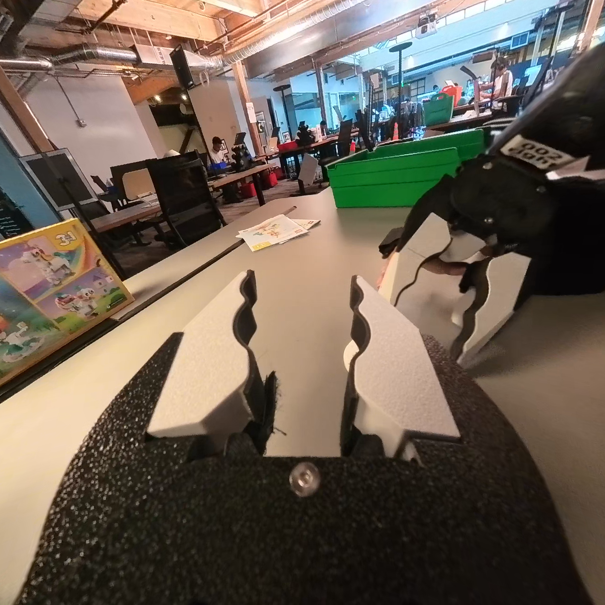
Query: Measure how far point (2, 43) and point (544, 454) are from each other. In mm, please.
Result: Somewhere around 6050 millimetres.
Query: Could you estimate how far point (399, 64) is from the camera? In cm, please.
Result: That's 493.8 centimetres.
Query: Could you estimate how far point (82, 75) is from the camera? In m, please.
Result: Estimated at 4.857 metres.
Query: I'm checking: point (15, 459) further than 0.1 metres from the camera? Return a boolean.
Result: True
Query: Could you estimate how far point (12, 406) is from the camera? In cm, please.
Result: Around 26.9 centimetres.
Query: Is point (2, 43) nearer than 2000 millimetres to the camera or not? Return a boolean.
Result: False
